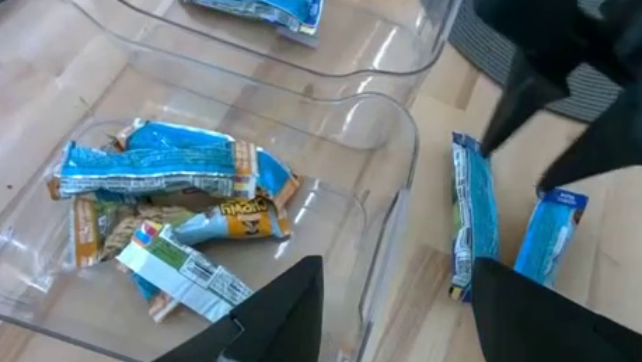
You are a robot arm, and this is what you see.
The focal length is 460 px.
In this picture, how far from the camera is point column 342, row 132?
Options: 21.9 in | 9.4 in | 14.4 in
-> 14.4 in
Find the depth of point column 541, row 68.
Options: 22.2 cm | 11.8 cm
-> 22.2 cm
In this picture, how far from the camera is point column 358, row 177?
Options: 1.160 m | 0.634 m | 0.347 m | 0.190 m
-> 0.347 m
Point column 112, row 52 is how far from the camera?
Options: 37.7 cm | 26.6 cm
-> 37.7 cm
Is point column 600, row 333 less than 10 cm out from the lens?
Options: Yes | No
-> Yes
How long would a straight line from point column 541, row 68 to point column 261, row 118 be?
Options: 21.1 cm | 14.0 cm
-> 21.1 cm
